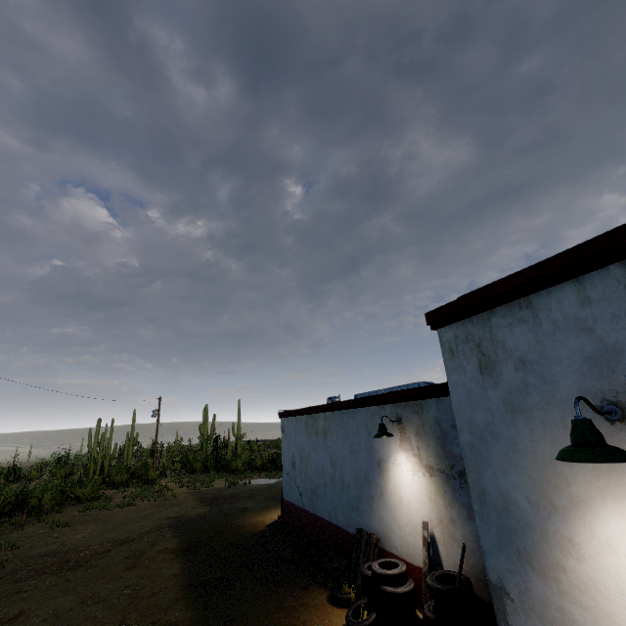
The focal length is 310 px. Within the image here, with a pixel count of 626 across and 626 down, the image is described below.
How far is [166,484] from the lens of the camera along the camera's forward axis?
95.6ft

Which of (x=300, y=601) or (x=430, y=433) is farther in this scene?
(x=300, y=601)

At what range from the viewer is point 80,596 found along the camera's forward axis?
26.0 feet

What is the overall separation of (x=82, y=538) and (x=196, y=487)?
39.8ft

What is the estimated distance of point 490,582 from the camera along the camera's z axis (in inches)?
134

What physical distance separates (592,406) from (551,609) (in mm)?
2021

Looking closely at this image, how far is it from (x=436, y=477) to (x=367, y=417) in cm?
243

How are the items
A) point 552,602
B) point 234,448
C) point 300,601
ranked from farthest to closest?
1. point 234,448
2. point 300,601
3. point 552,602

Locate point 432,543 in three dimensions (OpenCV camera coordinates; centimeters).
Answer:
(232, 445, 605)

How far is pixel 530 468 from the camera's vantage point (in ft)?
10.3

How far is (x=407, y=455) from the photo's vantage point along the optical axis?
270 inches

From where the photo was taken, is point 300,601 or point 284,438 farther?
point 284,438

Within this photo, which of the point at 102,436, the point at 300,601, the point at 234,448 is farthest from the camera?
the point at 234,448

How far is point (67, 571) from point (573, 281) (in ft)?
49.1

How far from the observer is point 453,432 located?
19.2ft

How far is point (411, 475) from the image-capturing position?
22.0 feet

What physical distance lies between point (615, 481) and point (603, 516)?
12.8 inches

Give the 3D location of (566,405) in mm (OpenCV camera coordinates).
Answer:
(2350, 856, 2898)

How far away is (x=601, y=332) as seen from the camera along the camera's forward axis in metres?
2.72

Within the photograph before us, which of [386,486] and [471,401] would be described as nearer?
[471,401]

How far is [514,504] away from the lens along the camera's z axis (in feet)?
10.6

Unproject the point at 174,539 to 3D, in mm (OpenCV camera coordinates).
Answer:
(-5116, 8370, 11570)

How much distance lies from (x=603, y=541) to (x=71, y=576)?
13194 mm
